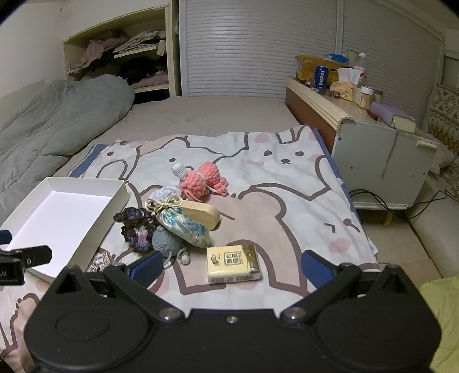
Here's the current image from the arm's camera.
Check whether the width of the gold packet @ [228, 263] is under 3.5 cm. No.
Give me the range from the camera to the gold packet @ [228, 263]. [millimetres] Approximately 290 mm.
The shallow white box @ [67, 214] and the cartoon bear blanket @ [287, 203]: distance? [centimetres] Approximately 50.8 cm.
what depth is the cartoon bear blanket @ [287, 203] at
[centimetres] Approximately 41.6 cm.
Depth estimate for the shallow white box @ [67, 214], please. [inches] Approximately 15.7 in.
